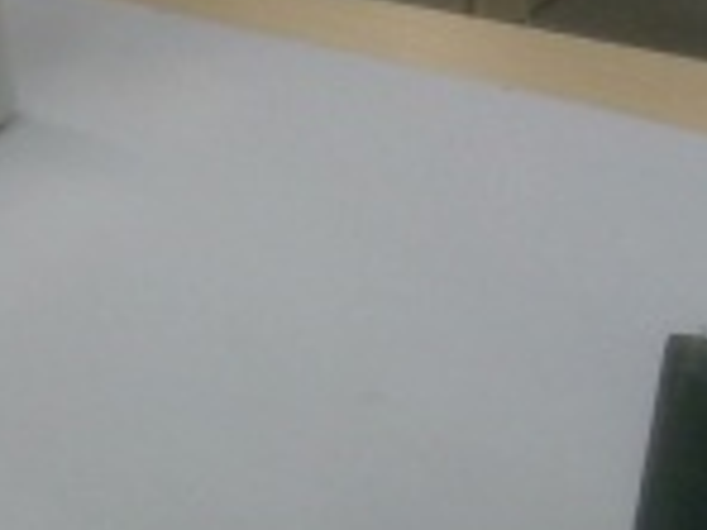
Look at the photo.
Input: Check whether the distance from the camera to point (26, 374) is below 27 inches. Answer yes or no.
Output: yes
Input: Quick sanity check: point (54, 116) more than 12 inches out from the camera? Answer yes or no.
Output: yes
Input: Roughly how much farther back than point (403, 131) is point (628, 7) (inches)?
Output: Just about 66.8 inches.
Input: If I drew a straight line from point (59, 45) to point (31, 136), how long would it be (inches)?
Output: My estimate is 3.7 inches.
